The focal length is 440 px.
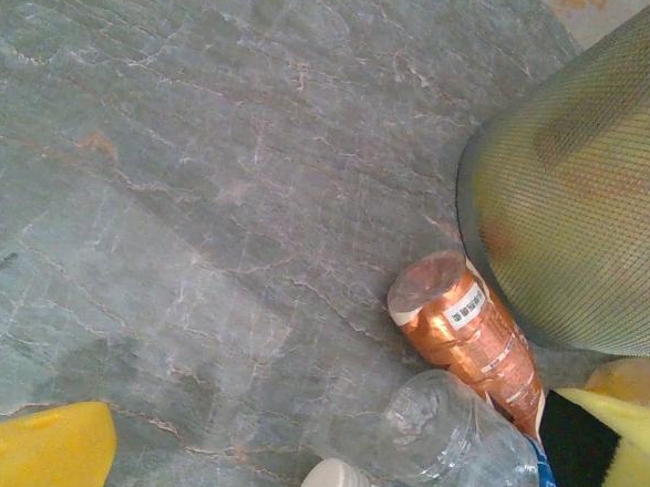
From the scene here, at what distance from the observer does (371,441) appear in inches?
10.23

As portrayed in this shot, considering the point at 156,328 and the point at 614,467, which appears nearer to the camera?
the point at 614,467

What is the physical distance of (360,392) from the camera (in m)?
0.26

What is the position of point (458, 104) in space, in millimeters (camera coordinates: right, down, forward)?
(111, -115, 364)

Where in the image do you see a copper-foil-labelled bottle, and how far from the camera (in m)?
(470, 329), 0.237 m

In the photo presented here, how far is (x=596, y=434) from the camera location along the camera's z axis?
0.246ft

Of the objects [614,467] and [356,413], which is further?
[356,413]

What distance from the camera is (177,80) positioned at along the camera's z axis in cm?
25.9

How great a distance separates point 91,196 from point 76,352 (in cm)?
7.9

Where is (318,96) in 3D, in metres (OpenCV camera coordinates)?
(-0.005, -0.101, 0.302)

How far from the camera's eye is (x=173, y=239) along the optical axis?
236 millimetres

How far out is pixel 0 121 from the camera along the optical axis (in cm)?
21.3

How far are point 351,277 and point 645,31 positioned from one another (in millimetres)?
208

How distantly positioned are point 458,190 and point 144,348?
248 millimetres

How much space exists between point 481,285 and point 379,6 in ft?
0.79

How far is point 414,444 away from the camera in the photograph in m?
0.23

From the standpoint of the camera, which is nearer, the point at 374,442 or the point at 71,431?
the point at 71,431

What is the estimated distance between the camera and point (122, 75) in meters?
0.24
